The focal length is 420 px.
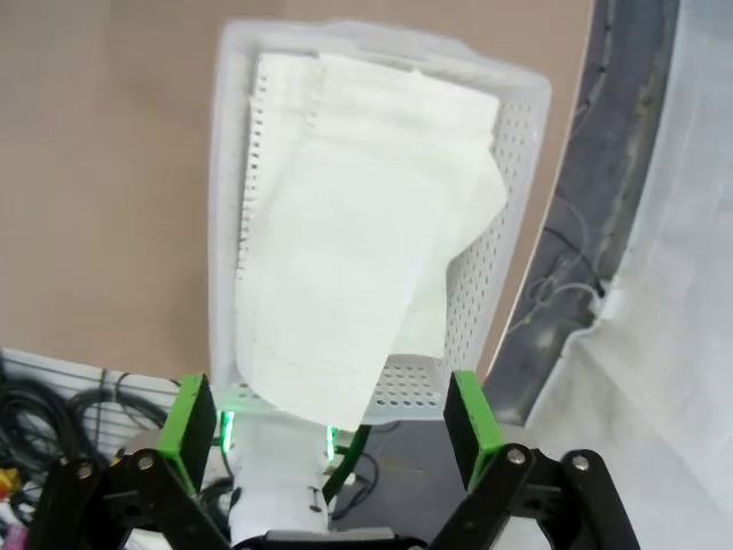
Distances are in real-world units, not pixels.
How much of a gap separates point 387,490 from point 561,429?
32.35 inches

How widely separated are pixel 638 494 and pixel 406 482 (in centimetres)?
102.2

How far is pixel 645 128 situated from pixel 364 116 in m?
1.392

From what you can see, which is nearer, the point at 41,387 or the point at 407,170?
the point at 407,170

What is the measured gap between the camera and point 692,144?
1018 mm

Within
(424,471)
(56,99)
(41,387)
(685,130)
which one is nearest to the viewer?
(56,99)

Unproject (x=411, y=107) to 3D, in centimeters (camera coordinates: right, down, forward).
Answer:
(3.2, -13.2, 29.3)

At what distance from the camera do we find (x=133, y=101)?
0.275 metres

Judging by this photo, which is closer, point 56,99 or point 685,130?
point 56,99

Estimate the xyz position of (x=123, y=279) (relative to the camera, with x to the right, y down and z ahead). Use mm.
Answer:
(-225, -4, 334)

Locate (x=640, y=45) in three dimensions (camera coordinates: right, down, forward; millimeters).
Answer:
(954, -836, 1067)

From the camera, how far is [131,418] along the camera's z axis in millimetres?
570

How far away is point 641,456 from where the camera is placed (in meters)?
1.074

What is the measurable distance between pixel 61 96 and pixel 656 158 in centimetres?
160.1

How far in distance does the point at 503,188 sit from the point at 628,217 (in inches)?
51.72

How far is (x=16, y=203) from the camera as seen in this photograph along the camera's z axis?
0.955ft

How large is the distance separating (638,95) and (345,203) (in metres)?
1.406

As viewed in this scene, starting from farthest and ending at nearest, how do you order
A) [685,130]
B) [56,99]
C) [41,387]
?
[685,130] → [41,387] → [56,99]

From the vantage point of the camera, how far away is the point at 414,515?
6.087 feet

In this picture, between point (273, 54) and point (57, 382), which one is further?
point (57, 382)

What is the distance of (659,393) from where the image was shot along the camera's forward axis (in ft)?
3.524

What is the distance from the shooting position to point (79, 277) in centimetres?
32.8

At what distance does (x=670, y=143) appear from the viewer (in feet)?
3.653
